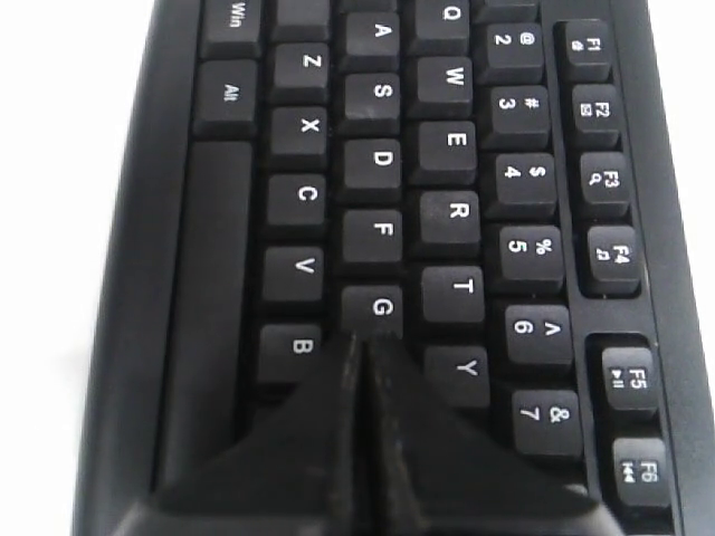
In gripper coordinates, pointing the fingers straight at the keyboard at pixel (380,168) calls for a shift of 0.5 cm to the right and 4.3 cm up.
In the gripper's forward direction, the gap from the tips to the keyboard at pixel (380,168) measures 3.6 cm.
